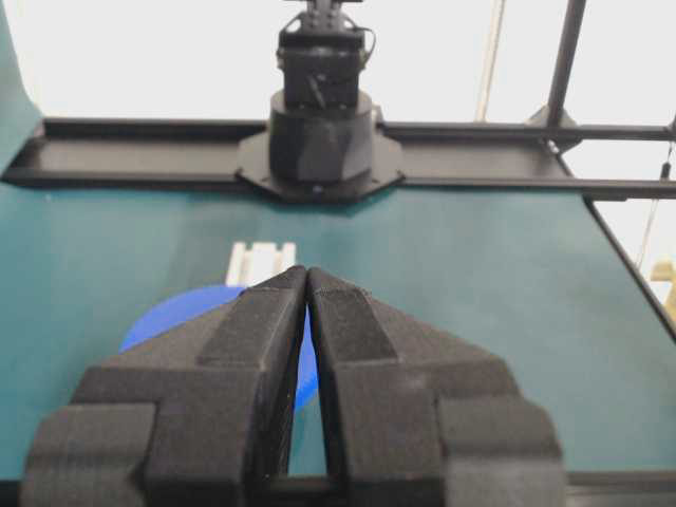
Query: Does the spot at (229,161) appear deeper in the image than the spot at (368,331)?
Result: yes
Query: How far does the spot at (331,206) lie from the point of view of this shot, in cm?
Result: 77.8 centimeters
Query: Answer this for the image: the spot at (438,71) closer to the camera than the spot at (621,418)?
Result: no
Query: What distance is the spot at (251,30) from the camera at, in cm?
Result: 115.6 centimeters
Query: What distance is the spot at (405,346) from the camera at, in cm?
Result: 10.3 centimeters
